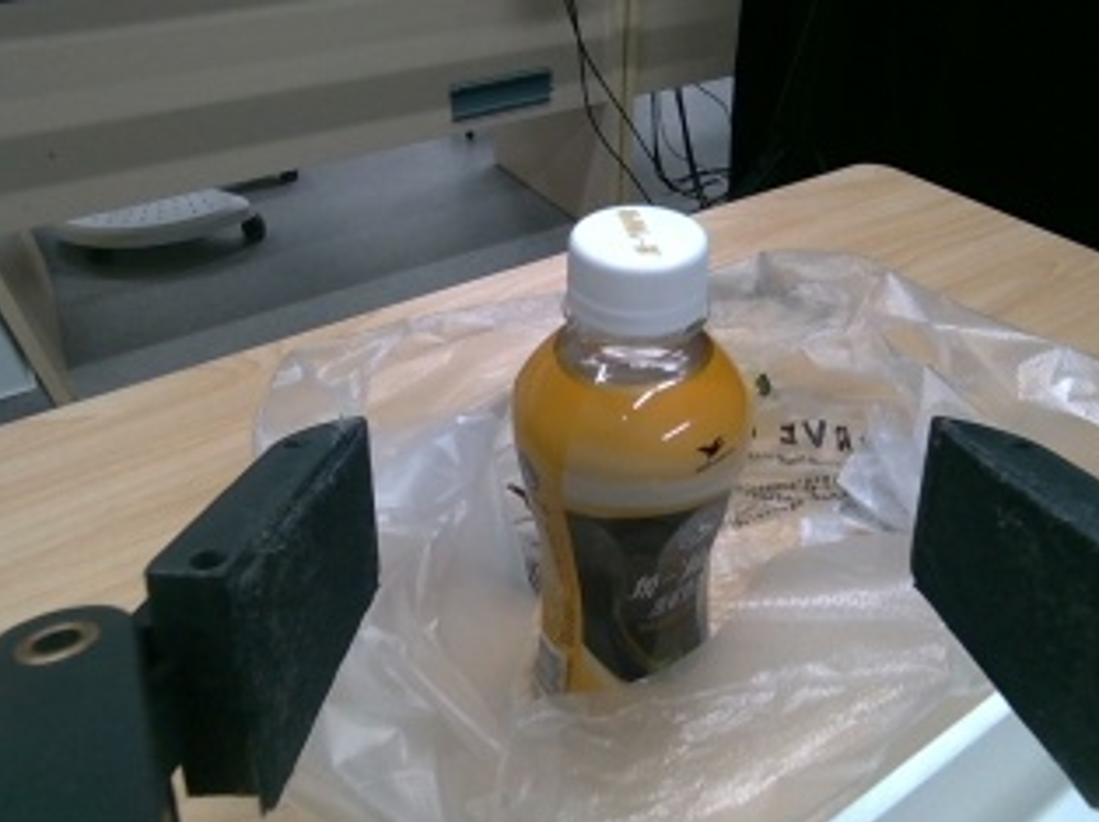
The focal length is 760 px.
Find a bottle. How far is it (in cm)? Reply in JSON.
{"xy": [631, 411], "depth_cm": 16.5}
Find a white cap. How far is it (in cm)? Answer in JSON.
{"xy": [638, 246], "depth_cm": 15.6}
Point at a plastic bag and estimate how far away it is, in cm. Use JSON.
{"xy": [729, 746], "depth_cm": 15.5}
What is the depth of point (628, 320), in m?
0.16
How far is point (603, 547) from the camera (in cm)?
18.4
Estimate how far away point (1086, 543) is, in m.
0.07
